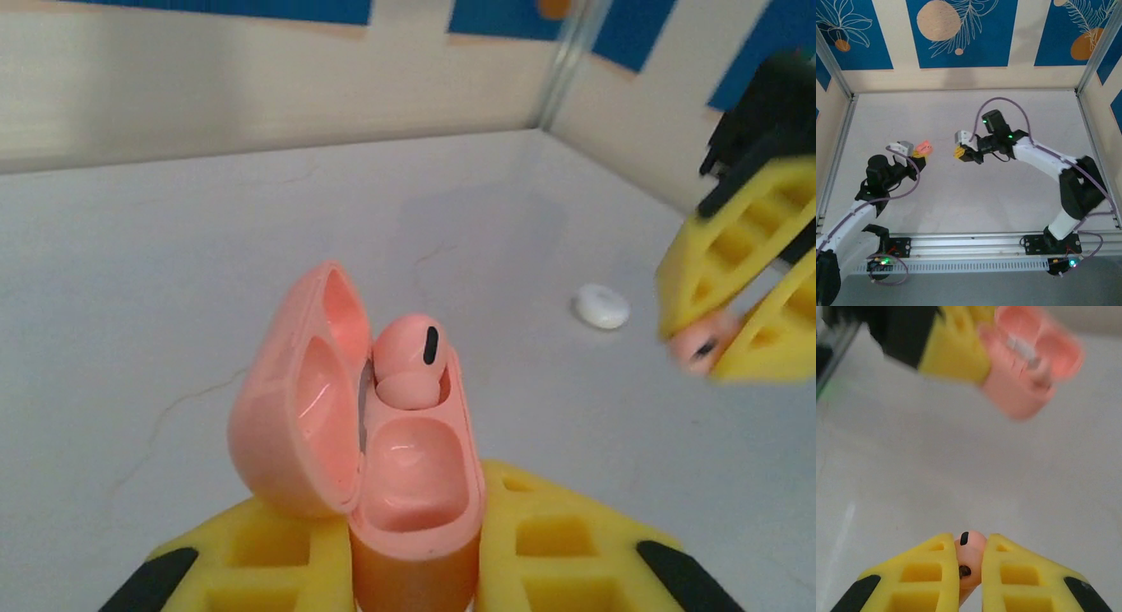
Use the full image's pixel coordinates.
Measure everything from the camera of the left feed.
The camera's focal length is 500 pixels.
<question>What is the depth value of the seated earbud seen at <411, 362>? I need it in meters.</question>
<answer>Somewhere near 0.095m.</answer>
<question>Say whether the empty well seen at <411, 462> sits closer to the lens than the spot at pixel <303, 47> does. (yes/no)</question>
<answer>yes</answer>
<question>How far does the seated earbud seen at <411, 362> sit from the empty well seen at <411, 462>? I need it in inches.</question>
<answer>My estimate is 0.8in.</answer>
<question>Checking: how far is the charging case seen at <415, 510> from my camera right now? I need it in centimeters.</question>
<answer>Approximately 7.4cm.</answer>
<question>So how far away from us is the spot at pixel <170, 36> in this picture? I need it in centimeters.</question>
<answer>Looks like 46.0cm.</answer>
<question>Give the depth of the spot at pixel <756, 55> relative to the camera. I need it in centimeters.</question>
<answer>64.7cm.</answer>
